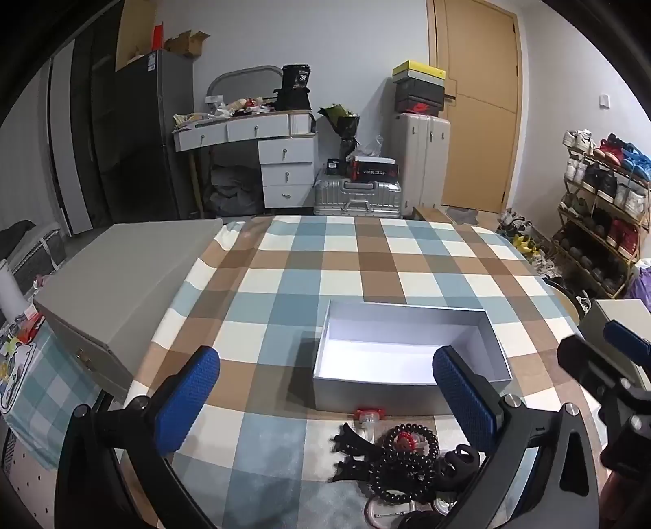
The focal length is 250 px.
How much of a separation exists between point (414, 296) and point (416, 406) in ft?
0.630

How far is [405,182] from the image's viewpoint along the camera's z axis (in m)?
1.382

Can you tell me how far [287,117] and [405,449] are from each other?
5.031 ft

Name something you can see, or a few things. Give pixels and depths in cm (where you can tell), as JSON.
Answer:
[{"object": "black bead bracelet", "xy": [407, 464]}, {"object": "shoe rack", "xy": [602, 212]}, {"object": "closed grey case", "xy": [122, 285], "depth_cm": 30.8}]

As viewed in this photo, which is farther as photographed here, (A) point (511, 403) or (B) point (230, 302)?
(B) point (230, 302)

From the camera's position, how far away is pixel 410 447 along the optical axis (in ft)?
0.566

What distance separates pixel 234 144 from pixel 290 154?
66.4cm

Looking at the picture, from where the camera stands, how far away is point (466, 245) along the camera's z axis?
49.5 cm

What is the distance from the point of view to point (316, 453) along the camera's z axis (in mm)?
185

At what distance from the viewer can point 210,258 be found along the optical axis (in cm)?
43.1

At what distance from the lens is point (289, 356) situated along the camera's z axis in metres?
0.277

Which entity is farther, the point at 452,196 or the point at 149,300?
the point at 452,196

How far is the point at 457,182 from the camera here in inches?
71.23

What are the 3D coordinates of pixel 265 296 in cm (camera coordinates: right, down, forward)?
(-9.0, 2.7, 36.2)

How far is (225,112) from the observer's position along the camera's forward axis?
48.21 inches

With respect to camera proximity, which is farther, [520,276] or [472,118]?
[472,118]

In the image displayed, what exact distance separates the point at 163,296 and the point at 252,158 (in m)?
1.751

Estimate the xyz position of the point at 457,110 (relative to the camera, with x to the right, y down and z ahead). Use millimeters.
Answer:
(1035, -1328, 1447)
